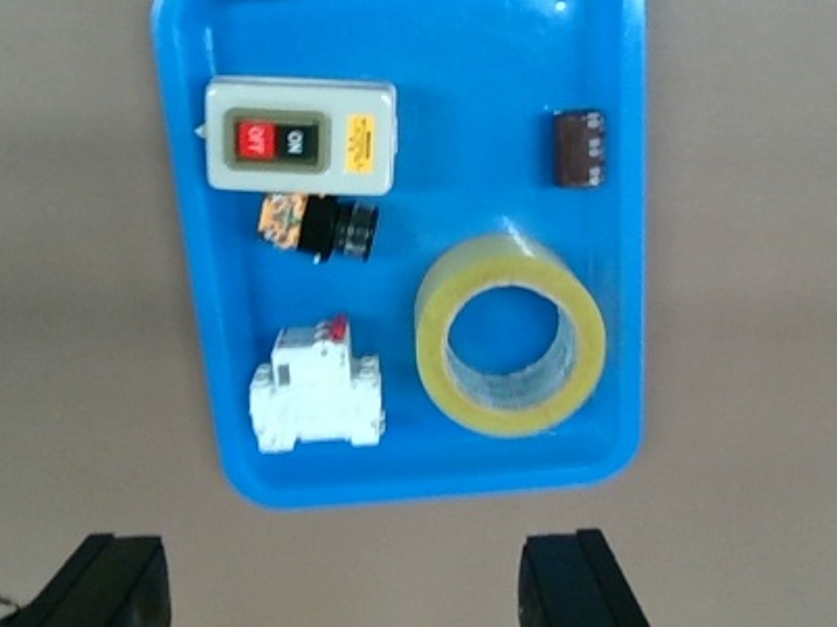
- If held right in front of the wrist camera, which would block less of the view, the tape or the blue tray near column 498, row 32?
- The tape
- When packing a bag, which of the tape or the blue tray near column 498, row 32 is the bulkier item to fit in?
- The blue tray
